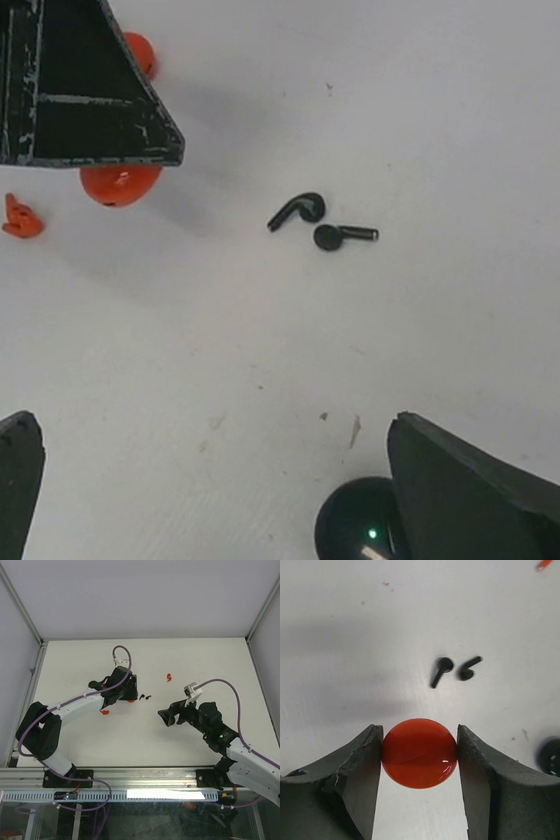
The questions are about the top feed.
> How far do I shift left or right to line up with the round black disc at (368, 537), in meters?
It comes to 0.059 m right.
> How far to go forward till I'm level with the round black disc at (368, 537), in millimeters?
It's 17 mm.
